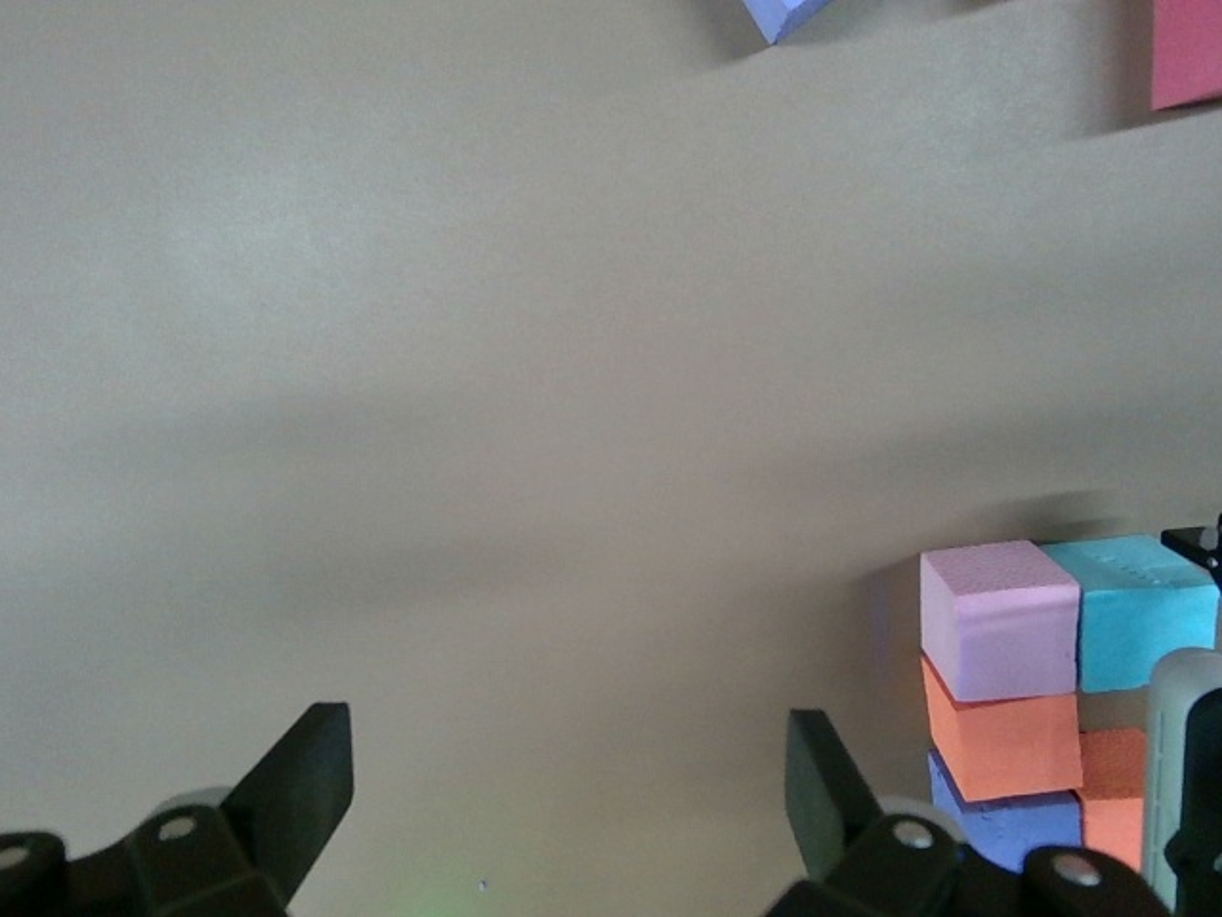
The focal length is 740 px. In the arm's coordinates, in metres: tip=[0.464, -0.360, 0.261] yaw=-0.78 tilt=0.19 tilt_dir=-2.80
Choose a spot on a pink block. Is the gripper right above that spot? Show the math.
Pink block: pixel (1190, 58)
Going straight down, the gripper lands at: (636, 455)
Error right in the image ≈ 0.249 m
Error up in the image ≈ 0.187 m
Image right, in the arm's axes = (cos(yaw), sin(yaw)) = (cos(-0.78), sin(-0.78)) = (0.711, -0.703)
Image up, in the arm's axes = (-sin(yaw), cos(yaw)) = (0.703, 0.711)
Move = error right * image right + error up * image up = 0.249 * (0.711, -0.703) + 0.187 * (0.703, 0.711) = (0.308, -0.042) m
New position = tip + move = (0.464, -0.360) + (0.308, -0.042) = (0.772, -0.402) m
Length of the move = sqrt(0.308^2 + (-0.042)^2) = 0.311 m
Lined up (within 0.02 m)? 0.311 >= 0.02, so no
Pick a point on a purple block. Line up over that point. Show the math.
Purple block: pixel (999, 602)
Going straight down, the gripper lands at: (636, 455)
Error right in the image ≈ 0.186 m
Error up in the image ≈ -0.063 m
Image right, in the arm's axes = (cos(yaw), sin(yaw)) = (cos(-0.78), sin(-0.78)) = (0.711, -0.703)
Image up, in the arm's axes = (-sin(yaw), cos(yaw)) = (0.703, 0.711)
Move = error right * image right + error up * image up = 0.186 * (0.711, -0.703) + (-0.063) * (0.703, 0.711) = (0.088, -0.176) m
New position = tip + move = (0.464, -0.360) + (0.088, -0.176) = (0.552, -0.536) m
Length of the move = sqrt(0.088^2 + (-0.176)^2) = 0.197 m
Lined up already (within 0.02 m)? 0.197 >= 0.02, so no
